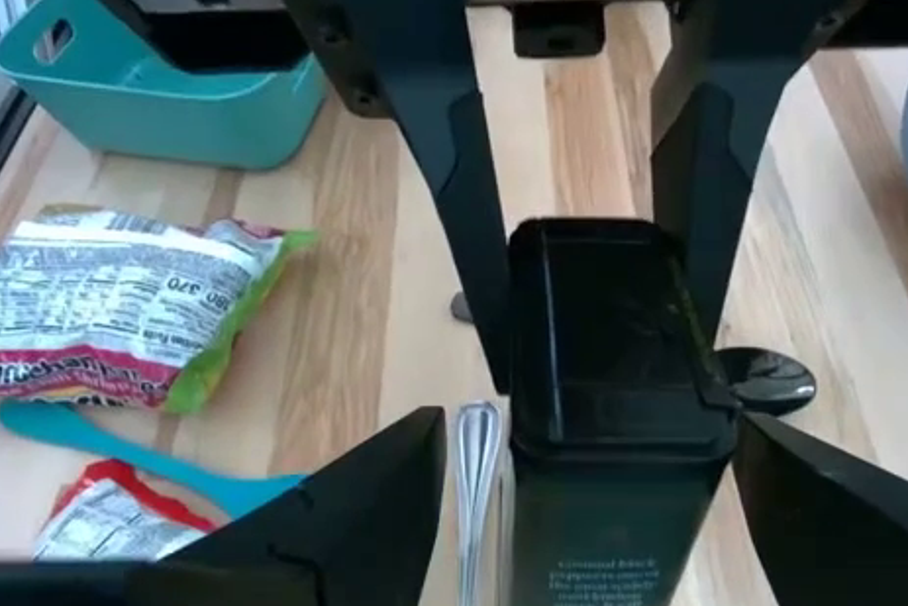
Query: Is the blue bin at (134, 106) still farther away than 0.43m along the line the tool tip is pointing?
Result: no
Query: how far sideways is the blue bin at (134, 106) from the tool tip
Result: 0.219m to the left.
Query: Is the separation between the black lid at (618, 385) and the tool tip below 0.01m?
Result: no
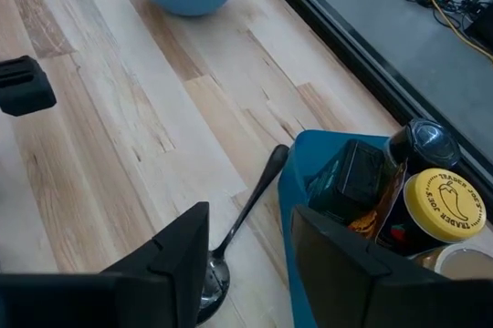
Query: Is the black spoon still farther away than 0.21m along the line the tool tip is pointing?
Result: no
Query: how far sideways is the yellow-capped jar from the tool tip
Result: 0.124m to the right.
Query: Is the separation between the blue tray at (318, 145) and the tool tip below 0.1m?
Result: no
